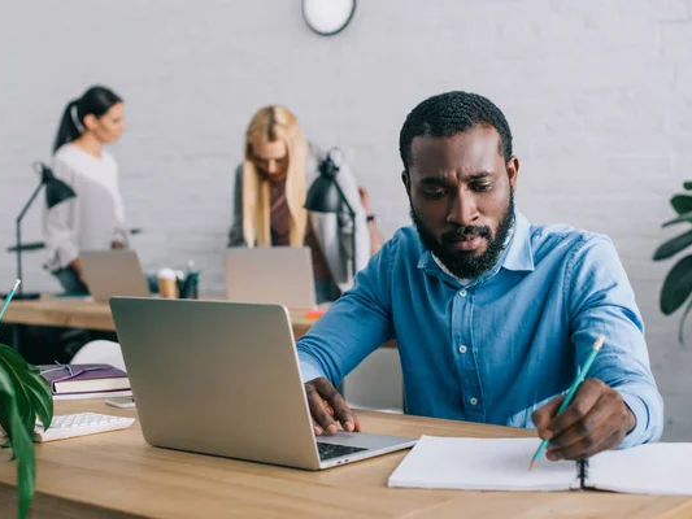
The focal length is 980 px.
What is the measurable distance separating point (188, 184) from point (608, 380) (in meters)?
4.08

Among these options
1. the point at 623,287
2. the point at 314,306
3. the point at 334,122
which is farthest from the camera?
the point at 334,122

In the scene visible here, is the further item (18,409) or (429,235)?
(429,235)

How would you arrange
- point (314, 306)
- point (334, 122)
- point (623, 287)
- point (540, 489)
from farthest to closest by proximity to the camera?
point (334, 122) → point (314, 306) → point (623, 287) → point (540, 489)

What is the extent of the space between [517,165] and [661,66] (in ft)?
7.60

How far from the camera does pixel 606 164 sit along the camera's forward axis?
12.6 feet

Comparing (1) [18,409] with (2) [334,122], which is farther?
(2) [334,122]

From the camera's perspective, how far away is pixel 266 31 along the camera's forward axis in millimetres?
4886

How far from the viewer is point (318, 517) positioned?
37.3 inches

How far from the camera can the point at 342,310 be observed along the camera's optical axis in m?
1.77

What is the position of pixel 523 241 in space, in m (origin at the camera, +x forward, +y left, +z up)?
(1.62, -0.29, 0.03)

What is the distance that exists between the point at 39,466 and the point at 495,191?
766 millimetres

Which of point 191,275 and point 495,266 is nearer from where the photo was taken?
point 495,266

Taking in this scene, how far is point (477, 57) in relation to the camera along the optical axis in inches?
165

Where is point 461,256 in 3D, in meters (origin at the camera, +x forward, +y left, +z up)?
(1.52, -0.18, 0.01)

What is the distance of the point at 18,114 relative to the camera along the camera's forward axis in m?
5.84

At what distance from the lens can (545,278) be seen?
5.23 ft

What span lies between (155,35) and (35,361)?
6.52 feet

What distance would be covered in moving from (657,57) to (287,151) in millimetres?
1465

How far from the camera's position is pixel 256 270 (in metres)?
3.29

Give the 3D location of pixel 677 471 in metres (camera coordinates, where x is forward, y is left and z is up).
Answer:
(1.08, -0.37, -0.23)

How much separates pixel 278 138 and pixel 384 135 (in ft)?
2.50

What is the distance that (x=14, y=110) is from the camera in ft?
19.2
